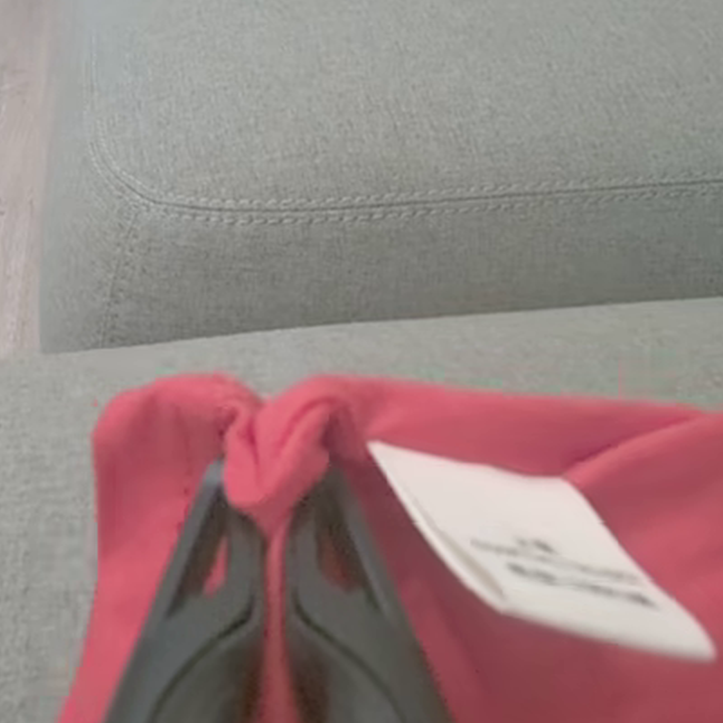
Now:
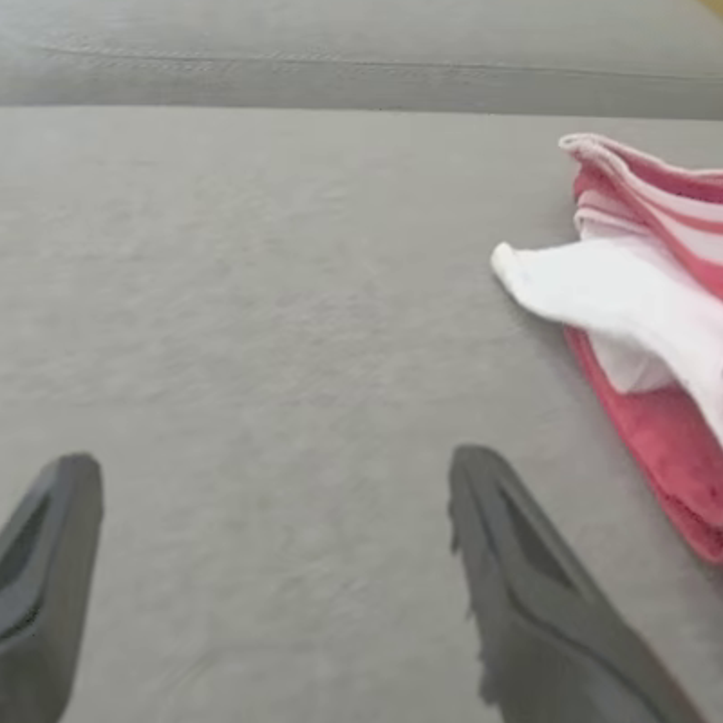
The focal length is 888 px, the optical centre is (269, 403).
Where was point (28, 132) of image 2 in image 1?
hidden
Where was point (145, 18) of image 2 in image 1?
[316, 153]
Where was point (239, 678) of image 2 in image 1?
out of view
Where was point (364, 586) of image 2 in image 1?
out of view
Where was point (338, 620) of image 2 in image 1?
out of view
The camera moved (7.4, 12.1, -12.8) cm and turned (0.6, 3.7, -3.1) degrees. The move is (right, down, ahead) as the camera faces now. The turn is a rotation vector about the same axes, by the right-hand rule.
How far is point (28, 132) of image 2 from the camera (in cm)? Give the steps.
In image 1: hidden, so can't triangulate
Depth ≈ 33.5 cm
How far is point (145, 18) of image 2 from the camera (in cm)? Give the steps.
In image 1: (316, 153)
Lens distortion: small
Corrected for the turn = (316, 153) rotated by (-0.6, -3.7, 3.1) degrees = (272, 165)
Disparity in y = 165 - 18 = 147 px
Pixels from centre = 165 - 403 = -238 px
Depth = (focal length * move down - pixels from centre * move ahead) / disparity = (888 * 12.1 - (-238) * (-12.8)) / 147 = (10744.8 - 3046.4) / 147 = 7698.4 / 147 = 52.4 cm
